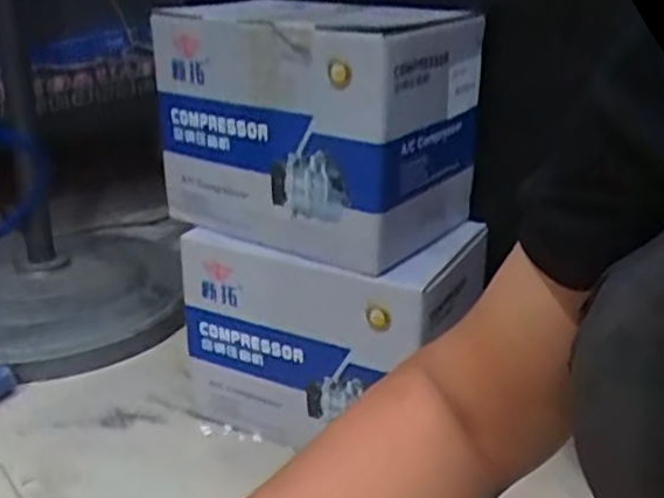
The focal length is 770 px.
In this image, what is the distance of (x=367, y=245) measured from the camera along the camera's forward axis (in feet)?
2.29

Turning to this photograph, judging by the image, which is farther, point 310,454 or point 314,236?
point 314,236

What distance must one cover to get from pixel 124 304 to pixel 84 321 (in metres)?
0.07

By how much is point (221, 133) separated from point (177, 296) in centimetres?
42.5

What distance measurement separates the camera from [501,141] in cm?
82.4

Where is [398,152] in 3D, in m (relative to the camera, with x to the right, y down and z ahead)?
(0.059, -0.086, 0.684)

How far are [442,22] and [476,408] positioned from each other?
43.2cm

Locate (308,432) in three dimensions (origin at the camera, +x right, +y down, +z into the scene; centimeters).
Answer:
(-2.4, 18.9, 79.8)

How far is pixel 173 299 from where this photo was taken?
1144mm

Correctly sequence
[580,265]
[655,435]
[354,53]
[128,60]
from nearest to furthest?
[655,435], [580,265], [354,53], [128,60]

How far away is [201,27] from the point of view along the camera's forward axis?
73.3 cm

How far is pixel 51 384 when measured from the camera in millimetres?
938

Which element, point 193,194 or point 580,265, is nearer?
point 580,265

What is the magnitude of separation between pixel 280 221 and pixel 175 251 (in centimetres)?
66.5

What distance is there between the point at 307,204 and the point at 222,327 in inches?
7.27

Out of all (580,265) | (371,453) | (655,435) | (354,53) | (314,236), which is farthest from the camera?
(314,236)

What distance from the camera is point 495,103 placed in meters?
0.81

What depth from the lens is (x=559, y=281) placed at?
0.32m

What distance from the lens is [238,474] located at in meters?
0.80

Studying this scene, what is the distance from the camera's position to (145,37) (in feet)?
4.52

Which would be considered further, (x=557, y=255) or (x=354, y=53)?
(x=354, y=53)

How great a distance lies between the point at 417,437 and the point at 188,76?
0.49 m

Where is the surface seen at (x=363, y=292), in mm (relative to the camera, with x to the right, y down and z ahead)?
(30, 41, 735)
